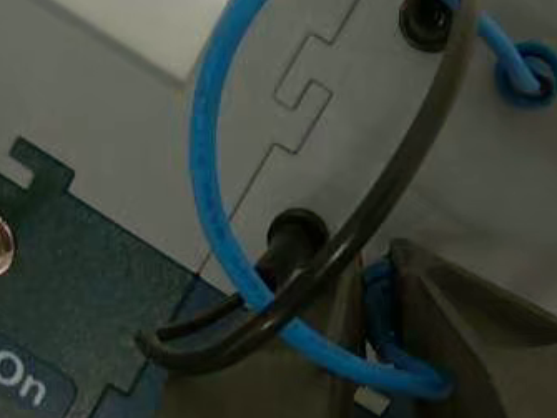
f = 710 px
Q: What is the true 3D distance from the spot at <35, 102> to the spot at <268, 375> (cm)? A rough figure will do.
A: 11 centimeters.
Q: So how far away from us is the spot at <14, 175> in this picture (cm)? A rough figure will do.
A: 17 centimeters.
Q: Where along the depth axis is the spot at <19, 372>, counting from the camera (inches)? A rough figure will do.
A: 7 inches.
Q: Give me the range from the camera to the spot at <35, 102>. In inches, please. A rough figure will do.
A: 7 inches.
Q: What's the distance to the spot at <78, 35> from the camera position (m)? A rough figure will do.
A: 0.16 meters.
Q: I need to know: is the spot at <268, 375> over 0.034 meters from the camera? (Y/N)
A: Y.
